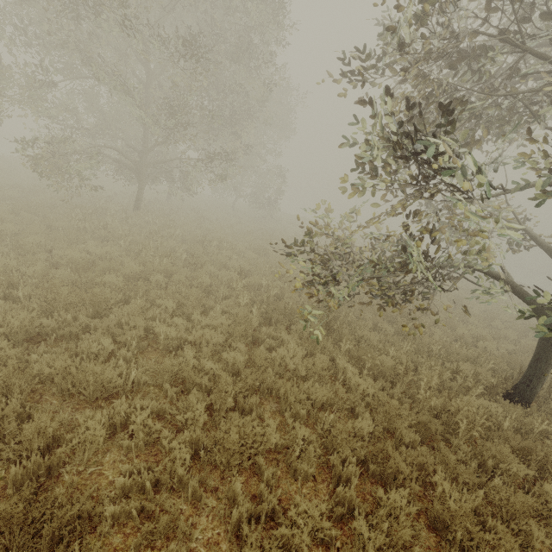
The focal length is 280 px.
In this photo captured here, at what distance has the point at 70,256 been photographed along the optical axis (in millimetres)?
7625

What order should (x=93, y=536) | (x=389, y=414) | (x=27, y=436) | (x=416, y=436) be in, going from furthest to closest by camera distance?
(x=389, y=414), (x=416, y=436), (x=27, y=436), (x=93, y=536)

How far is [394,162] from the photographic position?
4266 millimetres

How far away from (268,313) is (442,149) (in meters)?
6.02

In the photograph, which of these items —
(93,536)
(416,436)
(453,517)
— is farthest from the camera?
(416,436)

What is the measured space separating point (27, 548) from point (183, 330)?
3.83m

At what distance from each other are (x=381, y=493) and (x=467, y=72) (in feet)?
22.6

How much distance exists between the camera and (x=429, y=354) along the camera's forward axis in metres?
8.18

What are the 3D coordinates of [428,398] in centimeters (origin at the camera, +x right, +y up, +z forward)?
(308, -249, 558)

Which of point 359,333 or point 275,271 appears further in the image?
point 275,271

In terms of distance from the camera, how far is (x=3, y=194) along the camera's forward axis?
1200 centimetres

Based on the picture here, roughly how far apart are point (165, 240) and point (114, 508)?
10.5 m

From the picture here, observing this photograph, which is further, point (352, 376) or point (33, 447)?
point (352, 376)

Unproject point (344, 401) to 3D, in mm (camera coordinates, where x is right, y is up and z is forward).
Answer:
(1342, -2456, 5402)

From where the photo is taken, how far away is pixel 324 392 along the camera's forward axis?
5.05 metres

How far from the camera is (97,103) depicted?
1460 cm

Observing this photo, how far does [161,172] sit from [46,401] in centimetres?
1559

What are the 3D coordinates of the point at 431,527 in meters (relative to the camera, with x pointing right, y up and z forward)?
(2.13, -3.44, 3.78)

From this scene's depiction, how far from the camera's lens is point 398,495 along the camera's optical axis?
11.2ft

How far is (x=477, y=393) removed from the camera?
6.45 metres

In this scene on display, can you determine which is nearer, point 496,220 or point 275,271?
point 496,220

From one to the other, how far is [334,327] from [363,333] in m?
0.91

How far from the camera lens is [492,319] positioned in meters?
13.0
